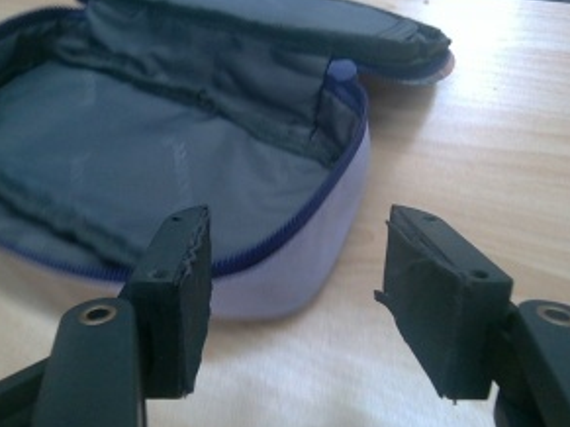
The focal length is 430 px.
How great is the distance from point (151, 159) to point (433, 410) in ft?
0.517

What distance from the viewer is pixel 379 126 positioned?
0.730ft

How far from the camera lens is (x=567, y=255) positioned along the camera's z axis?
0.178 m

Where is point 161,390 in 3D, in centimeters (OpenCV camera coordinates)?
(-2.1, 3.1, 7.2)

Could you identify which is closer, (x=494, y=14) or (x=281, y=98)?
(x=281, y=98)

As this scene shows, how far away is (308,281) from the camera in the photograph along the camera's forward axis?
0.521 ft

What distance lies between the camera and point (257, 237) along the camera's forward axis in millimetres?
175

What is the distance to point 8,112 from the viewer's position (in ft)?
0.714

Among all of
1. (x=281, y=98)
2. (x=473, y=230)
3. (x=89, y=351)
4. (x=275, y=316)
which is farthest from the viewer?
(x=281, y=98)

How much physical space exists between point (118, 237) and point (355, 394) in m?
0.109

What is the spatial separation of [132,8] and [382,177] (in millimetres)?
165

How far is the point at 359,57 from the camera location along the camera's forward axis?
195 mm

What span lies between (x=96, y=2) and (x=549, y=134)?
0.254 m

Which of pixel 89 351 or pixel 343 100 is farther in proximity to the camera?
pixel 343 100

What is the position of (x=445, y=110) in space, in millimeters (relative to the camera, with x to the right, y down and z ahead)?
(84, -54, 229)

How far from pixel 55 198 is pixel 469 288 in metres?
0.175

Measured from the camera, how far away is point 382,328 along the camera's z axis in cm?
16.1

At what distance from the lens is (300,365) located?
0.153 m

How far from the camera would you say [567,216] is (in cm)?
18.9

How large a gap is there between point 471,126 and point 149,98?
6.64 inches

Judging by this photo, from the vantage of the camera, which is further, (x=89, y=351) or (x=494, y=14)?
(x=494, y=14)

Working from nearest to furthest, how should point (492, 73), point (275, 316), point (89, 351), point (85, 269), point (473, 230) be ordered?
point (89, 351) → point (85, 269) → point (275, 316) → point (473, 230) → point (492, 73)

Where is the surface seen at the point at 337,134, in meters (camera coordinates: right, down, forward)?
(0.023, -0.036, 0.193)
